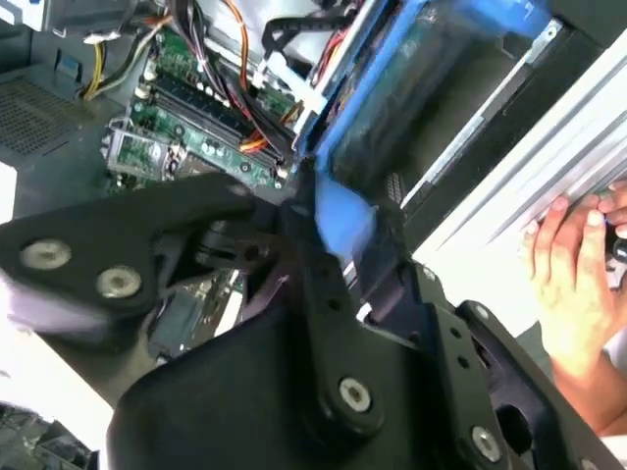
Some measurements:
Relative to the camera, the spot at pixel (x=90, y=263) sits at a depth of 6.6 cm.
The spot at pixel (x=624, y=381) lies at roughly 51.7 cm from the camera.
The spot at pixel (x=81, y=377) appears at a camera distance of 6.1 cm.
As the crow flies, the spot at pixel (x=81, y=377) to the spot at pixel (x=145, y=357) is 1.0 cm.
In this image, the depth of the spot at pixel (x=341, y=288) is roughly 8.6 cm.
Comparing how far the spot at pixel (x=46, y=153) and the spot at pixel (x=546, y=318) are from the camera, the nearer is the spot at pixel (x=46, y=153).
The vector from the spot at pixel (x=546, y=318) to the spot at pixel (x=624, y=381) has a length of 19.8 cm.
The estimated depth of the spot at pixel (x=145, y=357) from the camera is 6.8 cm.
